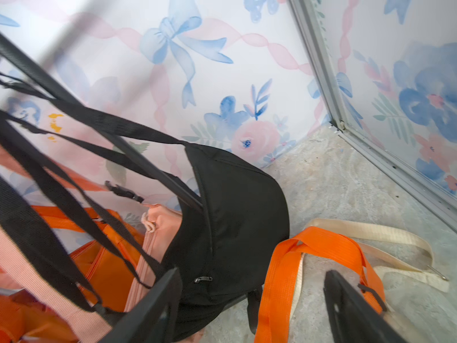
> Identify whether the black bag located at (226, 239) is left or right of the gripper in the image.
A. right B. left
B
> Is the black strap located at (42, 177) sitting left or right of the fingertips?
A. right B. left
B
> Along the gripper's pointing direction, would the black strap located at (42, 177) lie beyond a 9 cm advance?
A. No B. Yes
B
> How far ahead of your fingertips is the black bag located at (226, 239), counting only the way the gripper faces?
A. 39.5 cm B. 12.5 cm C. 22.2 cm
C
